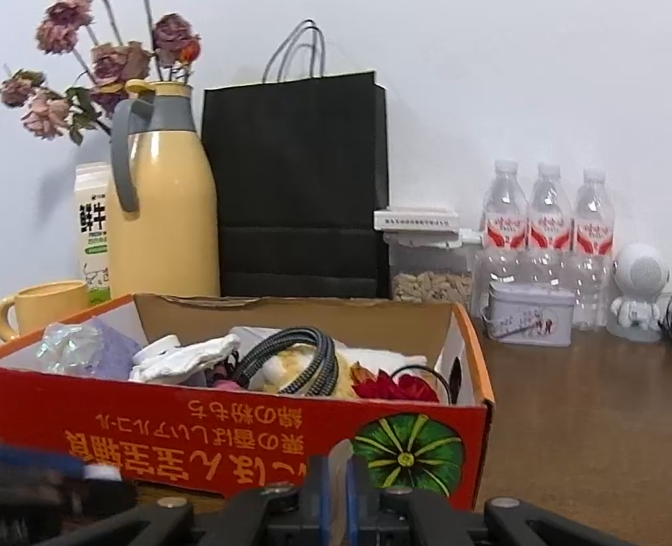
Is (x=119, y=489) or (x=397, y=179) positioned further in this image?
(x=397, y=179)

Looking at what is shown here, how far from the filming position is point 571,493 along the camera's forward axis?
0.797 ft

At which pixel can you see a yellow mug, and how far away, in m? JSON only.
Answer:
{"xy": [34, 307], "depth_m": 0.477}

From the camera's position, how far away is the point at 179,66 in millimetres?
521

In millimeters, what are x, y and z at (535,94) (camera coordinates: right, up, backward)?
(282, 266, -635)

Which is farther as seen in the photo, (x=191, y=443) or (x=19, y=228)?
(x=19, y=228)

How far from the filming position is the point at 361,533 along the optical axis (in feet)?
0.273

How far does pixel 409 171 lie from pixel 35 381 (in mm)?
570

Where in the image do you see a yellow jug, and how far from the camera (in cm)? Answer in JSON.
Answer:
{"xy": [159, 210], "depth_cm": 51.8}

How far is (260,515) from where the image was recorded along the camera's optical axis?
0.081m

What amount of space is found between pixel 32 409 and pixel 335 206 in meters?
0.435

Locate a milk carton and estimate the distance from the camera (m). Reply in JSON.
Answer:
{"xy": [91, 230], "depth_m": 0.632}

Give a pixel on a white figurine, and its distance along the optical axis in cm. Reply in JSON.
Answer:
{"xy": [639, 293], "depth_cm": 58.0}

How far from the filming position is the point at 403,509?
9.0 centimetres

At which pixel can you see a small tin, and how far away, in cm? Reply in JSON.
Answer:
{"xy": [529, 312], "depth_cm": 54.7}

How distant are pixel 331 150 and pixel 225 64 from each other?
28.6 centimetres

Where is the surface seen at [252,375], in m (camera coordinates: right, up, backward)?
(-0.056, -0.068, -0.322)

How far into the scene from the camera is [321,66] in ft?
2.298

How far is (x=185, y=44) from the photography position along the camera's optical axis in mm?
562

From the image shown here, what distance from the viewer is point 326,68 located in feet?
2.298

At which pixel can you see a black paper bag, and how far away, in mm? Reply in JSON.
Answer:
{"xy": [298, 183], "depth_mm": 625}

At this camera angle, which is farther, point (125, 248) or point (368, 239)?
point (368, 239)

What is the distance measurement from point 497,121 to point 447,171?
10.5 cm
